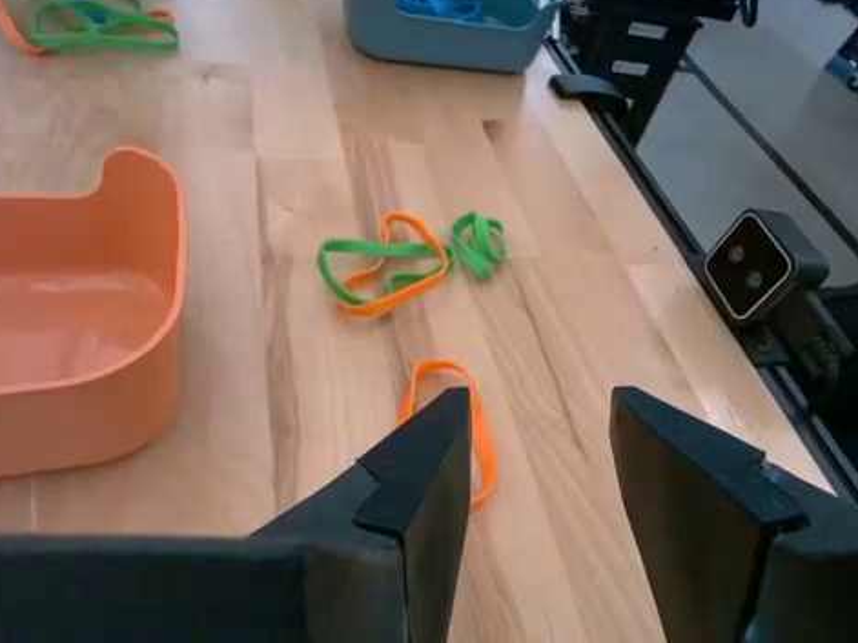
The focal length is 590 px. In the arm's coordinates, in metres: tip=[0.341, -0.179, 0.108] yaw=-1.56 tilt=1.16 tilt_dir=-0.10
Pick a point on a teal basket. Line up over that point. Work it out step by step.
Teal basket: pixel (492, 44)
Spot straight below the gripper: (429, 623)
Gap right in the picture ≈ 0.008 m
Gap up in the picture ≈ 0.368 m
Picture right, in the arm's axes = (cos(yaw), sin(yaw)) = (cos(-1.56), sin(-1.56)) = (0.011, -1.000)
Picture up, in the arm's axes = (-sin(yaw), cos(yaw)) = (1.000, 0.011)
Move = gap right × picture right + gap up × picture up = 0.008 × (0.011, -1.000) + 0.368 × (1.000, 0.011) = (0.368, -0.004) m
New position = tip + move = (0.341, -0.179) + (0.368, -0.004) = (0.709, -0.183) m
Length of the move = √(0.368² + (-0.004)²) = 0.368 m
Lined up already (within 0.02 m)? 0.368 ≥ 0.02, so no
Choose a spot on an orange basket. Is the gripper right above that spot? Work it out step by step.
Orange basket: pixel (42, 272)
Spot straight below the gripper: (429, 623)
Gap right in the picture ≈ -0.161 m
Gap up in the picture ≈ 0.107 m
Picture right, in the arm's axes = (cos(yaw), sin(yaw)) = (cos(-1.56), sin(-1.56)) = (0.011, -1.000)
Picture up, in the arm's axes = (-sin(yaw), cos(yaw)) = (1.000, 0.011)
Move = gap right × picture right + gap up × picture up = -0.161 × (0.011, -1.000) + 0.107 × (1.000, 0.011) = (0.105, 0.162) m
New position = tip + move = (0.341, -0.179) + (0.105, 0.162) = (0.446, -0.017) m
Length of the move = √(0.105² + 0.162²) = 0.193 m
Lined up (within 0.02 m)? 0.193 ≥ 0.02, so no
